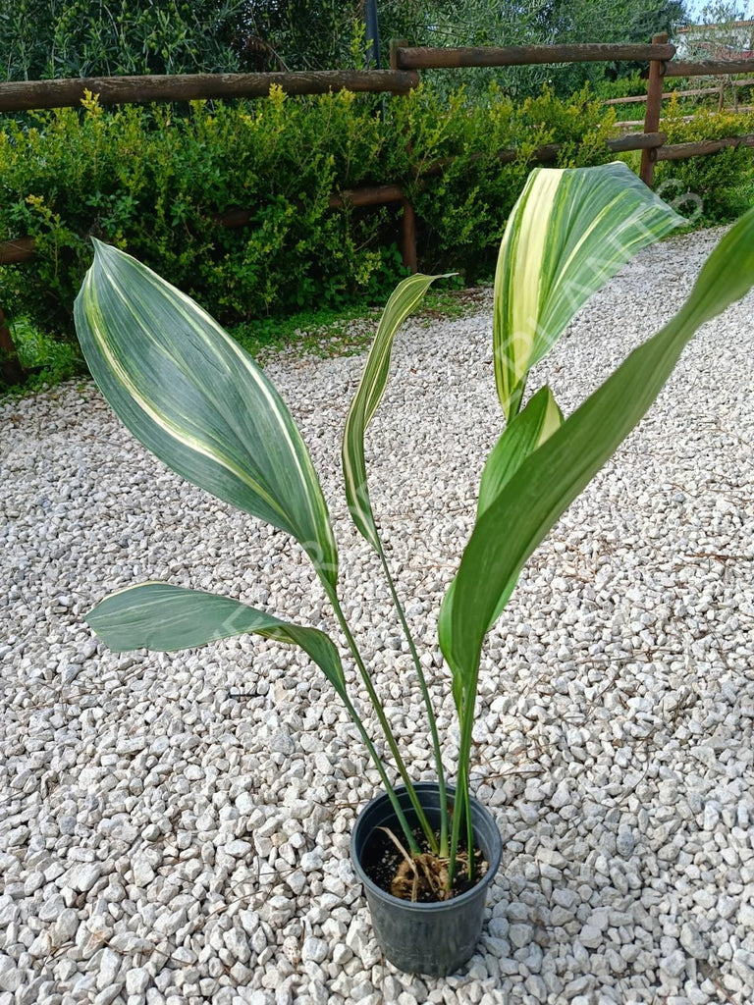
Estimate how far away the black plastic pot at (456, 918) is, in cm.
99.8
